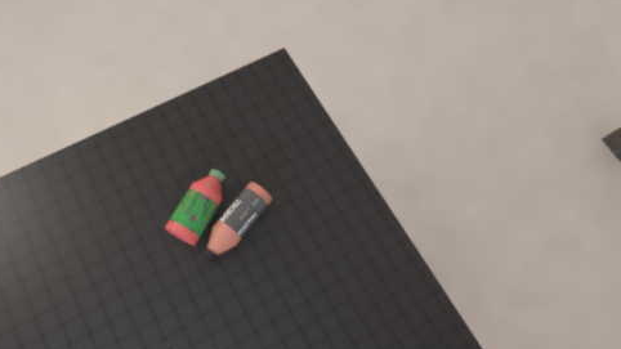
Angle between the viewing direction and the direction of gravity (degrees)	20
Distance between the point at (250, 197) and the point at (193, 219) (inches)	4.4
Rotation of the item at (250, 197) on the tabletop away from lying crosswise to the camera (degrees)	54
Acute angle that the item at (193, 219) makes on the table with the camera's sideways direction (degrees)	64
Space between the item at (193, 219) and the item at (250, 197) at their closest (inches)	0.5
